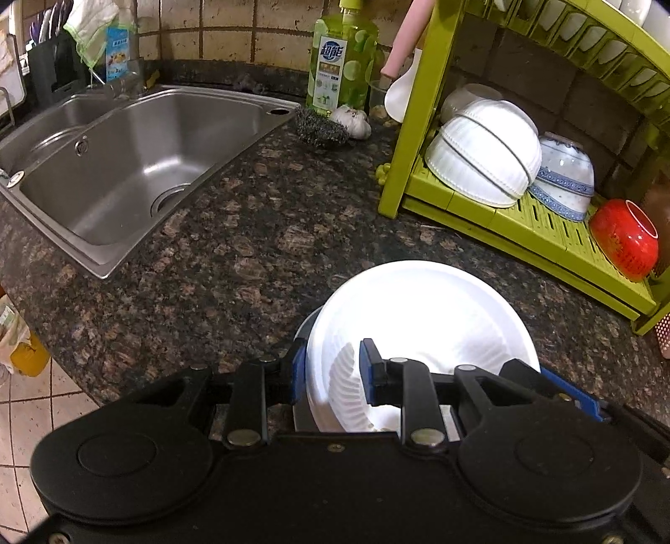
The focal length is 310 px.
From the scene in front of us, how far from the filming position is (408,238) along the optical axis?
0.324 metres

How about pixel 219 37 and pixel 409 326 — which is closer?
pixel 409 326

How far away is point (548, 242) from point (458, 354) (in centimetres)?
19.7

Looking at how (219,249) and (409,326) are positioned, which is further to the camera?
(219,249)

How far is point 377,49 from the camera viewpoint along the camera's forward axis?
0.441 meters

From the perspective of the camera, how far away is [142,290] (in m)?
0.236

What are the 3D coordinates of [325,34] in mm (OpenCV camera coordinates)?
(-18, -366, 379)

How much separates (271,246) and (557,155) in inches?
14.08

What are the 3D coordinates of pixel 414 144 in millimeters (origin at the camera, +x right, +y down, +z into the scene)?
(71, -118, 264)

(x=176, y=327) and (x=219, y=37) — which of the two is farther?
(x=219, y=37)

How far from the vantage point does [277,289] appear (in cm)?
25.9

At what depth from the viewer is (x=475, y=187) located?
283mm

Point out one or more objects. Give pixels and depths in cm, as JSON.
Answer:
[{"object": "white plate", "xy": [418, 309], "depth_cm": 19.2}, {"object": "speckled bench", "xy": [235, 234], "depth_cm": 29.3}, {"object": "sink", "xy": [134, 159], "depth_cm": 58.7}]

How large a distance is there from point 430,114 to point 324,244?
0.157 metres

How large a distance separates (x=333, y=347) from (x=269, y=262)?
14.3 centimetres

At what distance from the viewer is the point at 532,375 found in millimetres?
124

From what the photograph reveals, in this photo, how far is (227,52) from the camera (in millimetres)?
531

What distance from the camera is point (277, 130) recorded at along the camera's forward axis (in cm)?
44.3
